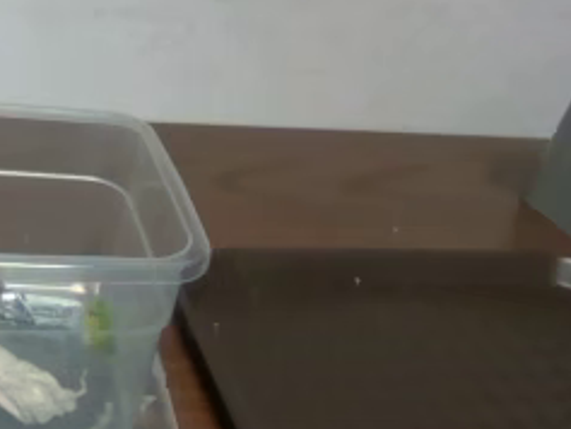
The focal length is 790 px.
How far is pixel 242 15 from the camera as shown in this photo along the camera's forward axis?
623 millimetres

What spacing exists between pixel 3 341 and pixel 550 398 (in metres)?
0.288

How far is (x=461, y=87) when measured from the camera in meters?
0.744

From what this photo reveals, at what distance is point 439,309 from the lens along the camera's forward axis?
480 mm

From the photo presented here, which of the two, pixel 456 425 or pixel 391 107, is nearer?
pixel 456 425

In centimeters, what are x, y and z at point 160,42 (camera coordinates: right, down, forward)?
(-9.7, -13.3, 60.5)

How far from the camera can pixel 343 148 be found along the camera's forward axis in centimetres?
67.5

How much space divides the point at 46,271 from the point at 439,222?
0.391 m

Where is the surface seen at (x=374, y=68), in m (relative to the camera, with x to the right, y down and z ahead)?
(0.069, -0.121, 0.697)

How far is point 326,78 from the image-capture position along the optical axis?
0.683 m

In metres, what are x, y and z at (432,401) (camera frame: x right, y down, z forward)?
(0.069, 0.092, 0.404)

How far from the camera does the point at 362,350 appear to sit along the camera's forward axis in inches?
16.78

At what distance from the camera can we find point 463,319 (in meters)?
0.479

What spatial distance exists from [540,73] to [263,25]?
0.276 m

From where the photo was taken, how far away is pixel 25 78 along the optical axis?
1.875ft

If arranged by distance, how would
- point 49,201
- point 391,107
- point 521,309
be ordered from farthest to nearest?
point 391,107 → point 521,309 → point 49,201

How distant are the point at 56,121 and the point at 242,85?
31.6 centimetres

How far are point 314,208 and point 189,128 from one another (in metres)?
0.137

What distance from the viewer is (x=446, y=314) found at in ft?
1.573

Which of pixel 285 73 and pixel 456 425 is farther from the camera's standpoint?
pixel 285 73

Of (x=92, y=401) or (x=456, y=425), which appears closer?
(x=92, y=401)

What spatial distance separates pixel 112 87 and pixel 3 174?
0.266 m

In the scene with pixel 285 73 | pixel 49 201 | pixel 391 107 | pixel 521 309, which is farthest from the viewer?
pixel 391 107
